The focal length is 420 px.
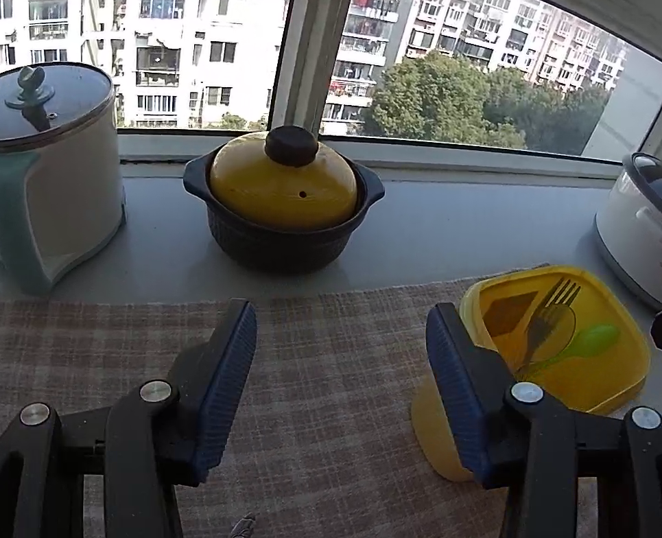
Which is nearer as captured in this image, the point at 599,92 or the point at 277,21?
the point at 277,21

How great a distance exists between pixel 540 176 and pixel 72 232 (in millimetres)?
752

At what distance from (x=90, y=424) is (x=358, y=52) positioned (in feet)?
1.754

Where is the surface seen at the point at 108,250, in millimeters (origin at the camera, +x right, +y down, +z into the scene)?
(-224, -12, 387)

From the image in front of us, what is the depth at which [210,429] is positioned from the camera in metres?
0.079

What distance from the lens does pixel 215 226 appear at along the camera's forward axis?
1.300ft

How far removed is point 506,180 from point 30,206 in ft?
2.252

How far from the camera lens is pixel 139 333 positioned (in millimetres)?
334

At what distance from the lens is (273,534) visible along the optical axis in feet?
0.816

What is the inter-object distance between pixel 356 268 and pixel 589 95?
2.010 feet

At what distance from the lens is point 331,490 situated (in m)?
0.282

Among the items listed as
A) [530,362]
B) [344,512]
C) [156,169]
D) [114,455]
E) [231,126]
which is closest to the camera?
[114,455]

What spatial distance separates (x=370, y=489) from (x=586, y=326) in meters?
0.209

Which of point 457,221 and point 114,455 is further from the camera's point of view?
point 457,221

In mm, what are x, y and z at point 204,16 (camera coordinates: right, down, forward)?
(-151, -287, 412)

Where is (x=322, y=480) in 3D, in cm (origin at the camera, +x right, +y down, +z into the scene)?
(-0.7, 15.7, 28.6)

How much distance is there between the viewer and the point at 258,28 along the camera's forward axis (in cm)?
44.1

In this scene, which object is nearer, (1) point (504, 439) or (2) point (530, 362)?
(1) point (504, 439)

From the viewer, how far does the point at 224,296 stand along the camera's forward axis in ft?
1.271

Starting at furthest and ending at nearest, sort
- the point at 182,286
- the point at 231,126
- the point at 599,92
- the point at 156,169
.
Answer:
the point at 599,92 → the point at 231,126 → the point at 156,169 → the point at 182,286

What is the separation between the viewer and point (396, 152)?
0.612m

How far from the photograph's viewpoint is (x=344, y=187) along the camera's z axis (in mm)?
398

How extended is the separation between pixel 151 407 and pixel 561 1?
0.685 meters
